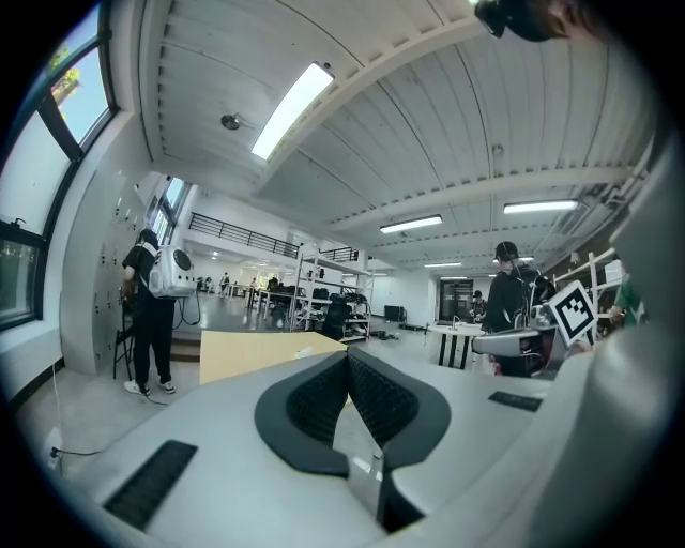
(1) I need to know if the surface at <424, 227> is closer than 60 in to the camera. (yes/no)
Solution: no
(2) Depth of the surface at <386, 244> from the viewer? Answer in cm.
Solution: 466.6
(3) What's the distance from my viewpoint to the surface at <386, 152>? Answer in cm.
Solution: 163.5
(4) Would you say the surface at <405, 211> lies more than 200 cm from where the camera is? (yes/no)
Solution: yes
